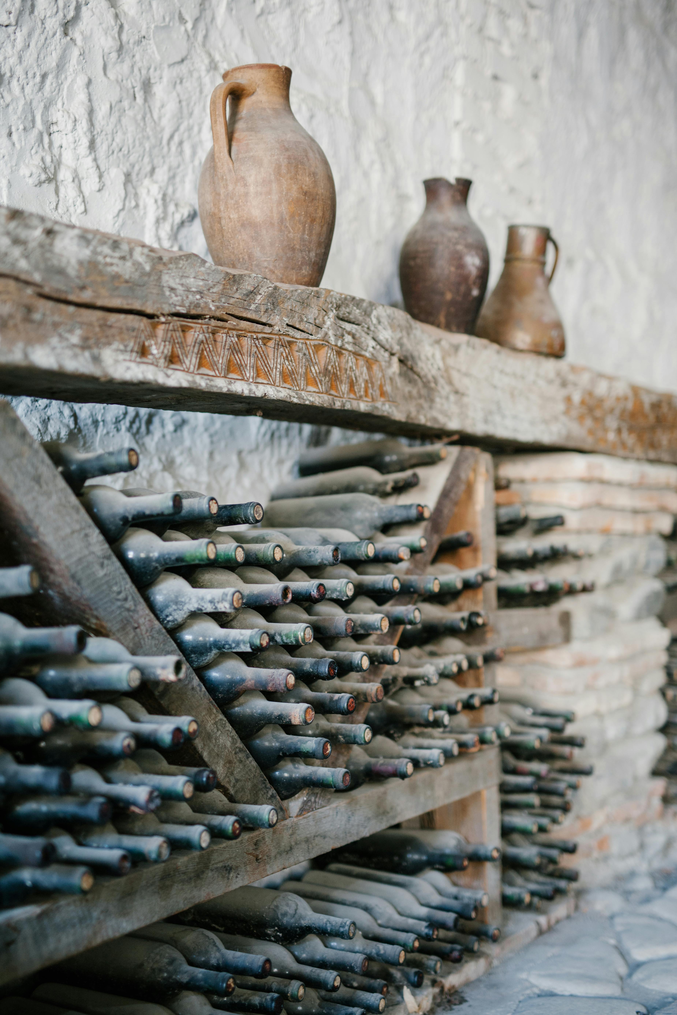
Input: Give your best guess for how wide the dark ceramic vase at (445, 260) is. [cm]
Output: 14.0 centimeters
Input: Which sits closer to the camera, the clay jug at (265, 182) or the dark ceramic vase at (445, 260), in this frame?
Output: the clay jug
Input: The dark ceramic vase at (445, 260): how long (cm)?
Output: 23.7 centimeters
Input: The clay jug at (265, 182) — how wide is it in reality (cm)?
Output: 17.4 centimeters
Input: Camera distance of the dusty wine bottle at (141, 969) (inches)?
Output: 58.6 inches
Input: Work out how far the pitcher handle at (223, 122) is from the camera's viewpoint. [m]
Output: 1.686 meters
